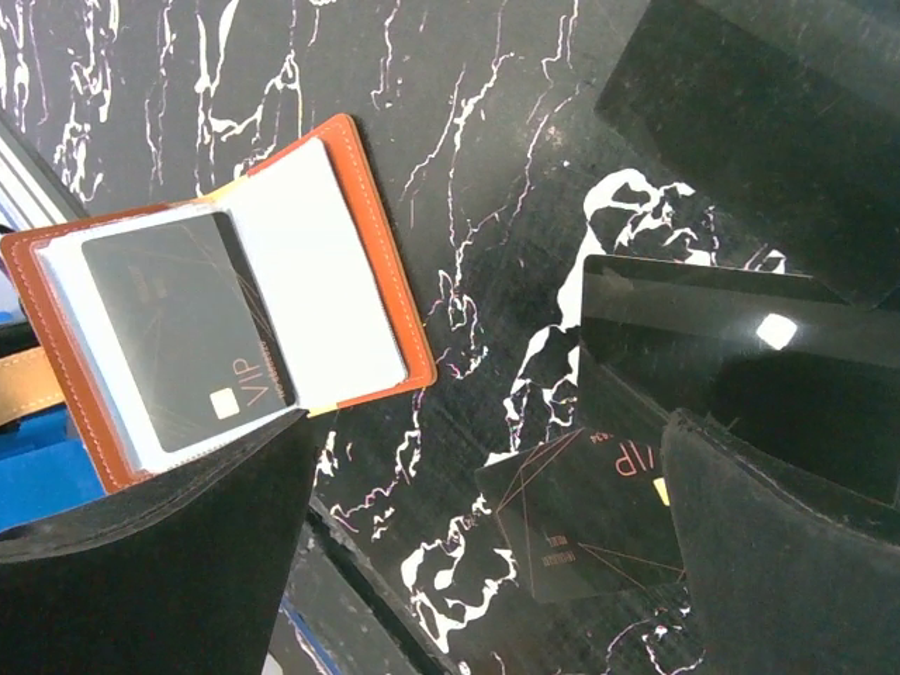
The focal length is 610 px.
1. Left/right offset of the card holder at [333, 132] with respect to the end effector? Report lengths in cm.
Left: 5.5 cm.
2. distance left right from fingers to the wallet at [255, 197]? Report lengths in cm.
Left: 9.4 cm.
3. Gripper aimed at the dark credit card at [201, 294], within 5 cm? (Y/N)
N.
